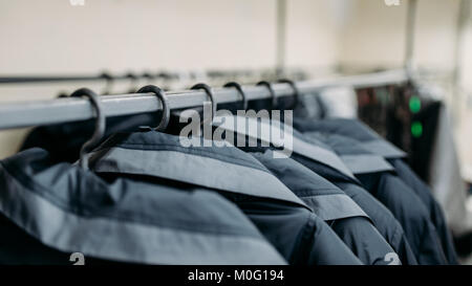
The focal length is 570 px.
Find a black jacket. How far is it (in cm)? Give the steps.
Position in the image: (394, 160)
Edges: (296, 118), (455, 253)
Span in the image = sqrt((455 - 296)^2 + (253 - 118)^2) = 209 px
Actual span ≈ 38.8 cm
Depth = focal length * actual span / span in the image = 570 * 38.8 / 209 = 105.8 cm
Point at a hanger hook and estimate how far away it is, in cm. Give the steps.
Position in the image: (98, 124)
Edges: (87, 169), (91, 90)
Span in the image = sqrt((91 - 87)^2 + (169 - 90)^2) = 79 px
Actual span ≈ 8.7 cm
Depth = focal length * actual span / span in the image = 570 * 8.7 / 79 = 62.8 cm
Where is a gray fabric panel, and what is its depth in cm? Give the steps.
Position in the image: (195, 172)
Edges: (92, 155), (308, 207)
Span in the image = sqrt((308 - 92)^2 + (207 - 155)^2) = 222 px
Actual span ≈ 26.0 cm
Depth = focal length * actual span / span in the image = 570 * 26.0 / 222 = 66.8 cm
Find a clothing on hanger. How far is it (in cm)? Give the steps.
Position in the image: (229, 183)
Edges: (113, 135), (359, 261)
Span in the image = sqrt((359 - 113)^2 + (261 - 135)^2) = 276 px
Actual span ≈ 32.4 cm
Depth = focal length * actual span / span in the image = 570 * 32.4 / 276 = 66.9 cm
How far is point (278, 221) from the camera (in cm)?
66.7
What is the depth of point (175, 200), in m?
0.598
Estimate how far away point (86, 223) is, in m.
0.588
